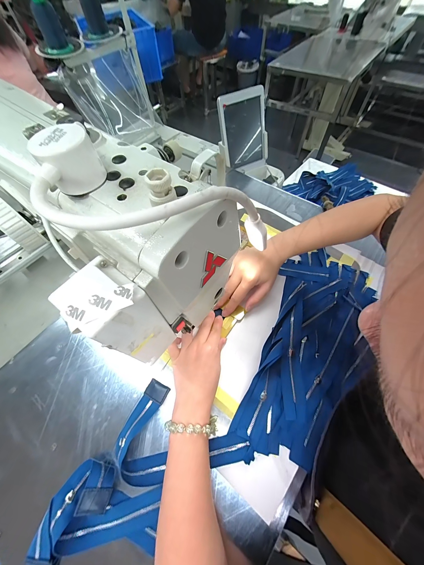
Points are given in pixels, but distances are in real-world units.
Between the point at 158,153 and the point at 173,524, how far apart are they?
1.216ft

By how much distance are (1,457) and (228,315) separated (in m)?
0.38

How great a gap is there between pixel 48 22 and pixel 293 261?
0.86 metres

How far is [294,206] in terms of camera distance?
1.708 feet

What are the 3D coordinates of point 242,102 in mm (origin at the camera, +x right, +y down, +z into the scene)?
(87, -515, 605)

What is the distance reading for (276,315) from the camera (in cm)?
38.2

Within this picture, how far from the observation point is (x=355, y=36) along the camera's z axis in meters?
1.44

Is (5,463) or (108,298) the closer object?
(108,298)

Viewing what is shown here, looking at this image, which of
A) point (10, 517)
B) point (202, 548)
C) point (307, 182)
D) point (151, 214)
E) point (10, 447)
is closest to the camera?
point (151, 214)

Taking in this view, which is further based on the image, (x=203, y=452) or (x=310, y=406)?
(x=310, y=406)

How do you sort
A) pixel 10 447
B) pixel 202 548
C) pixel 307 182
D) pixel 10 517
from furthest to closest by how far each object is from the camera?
pixel 307 182, pixel 10 447, pixel 10 517, pixel 202 548

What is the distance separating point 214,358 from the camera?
1.004ft

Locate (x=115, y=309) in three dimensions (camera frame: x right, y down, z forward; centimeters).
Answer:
(-6.0, 1.7, 13.1)

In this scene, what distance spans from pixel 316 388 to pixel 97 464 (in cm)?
31.3

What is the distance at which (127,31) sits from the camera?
2.228ft

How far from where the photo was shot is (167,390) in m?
0.33

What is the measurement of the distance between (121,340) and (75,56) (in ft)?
2.90

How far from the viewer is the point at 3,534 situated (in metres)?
0.26

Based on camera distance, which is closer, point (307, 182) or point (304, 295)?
point (304, 295)

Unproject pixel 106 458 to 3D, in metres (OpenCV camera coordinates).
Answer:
(-0.146, 0.245, 0.294)

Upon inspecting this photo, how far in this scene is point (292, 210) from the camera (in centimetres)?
51.2

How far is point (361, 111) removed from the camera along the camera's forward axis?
191.3 cm

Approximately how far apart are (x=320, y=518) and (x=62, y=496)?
296mm
